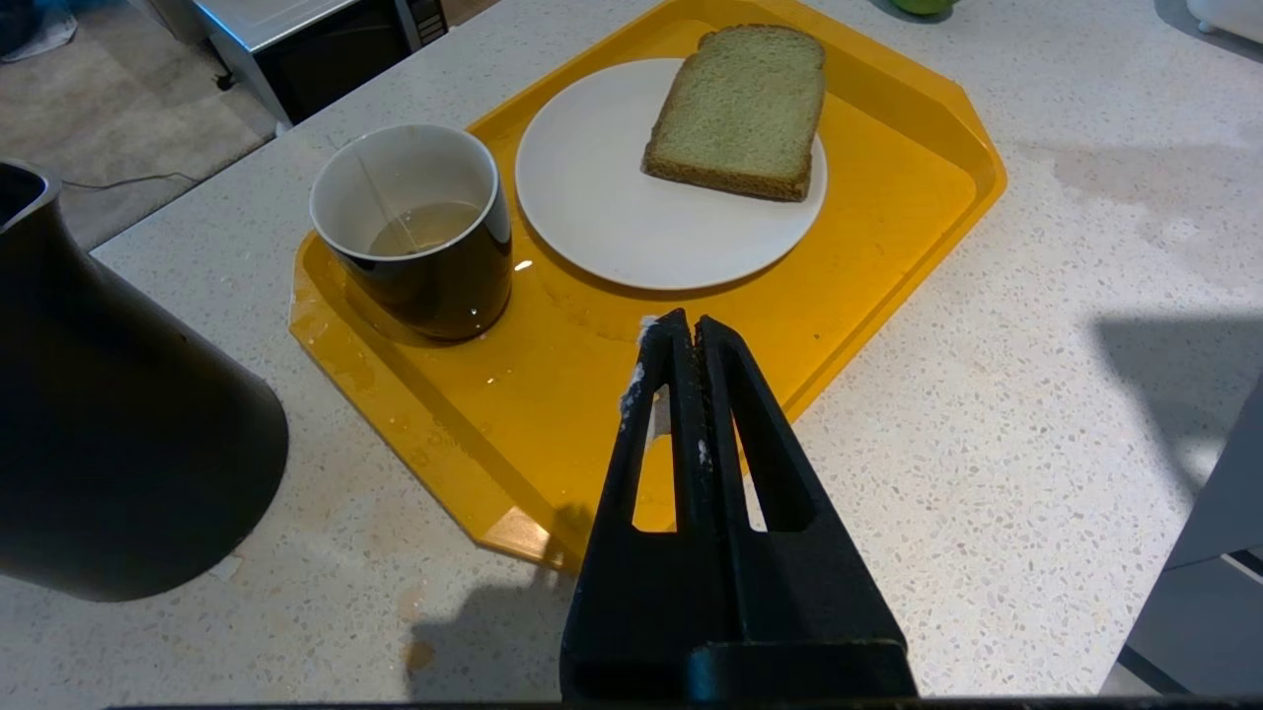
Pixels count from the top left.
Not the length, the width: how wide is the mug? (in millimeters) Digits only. 80
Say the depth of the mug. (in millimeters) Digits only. 339
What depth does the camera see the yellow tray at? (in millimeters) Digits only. 356
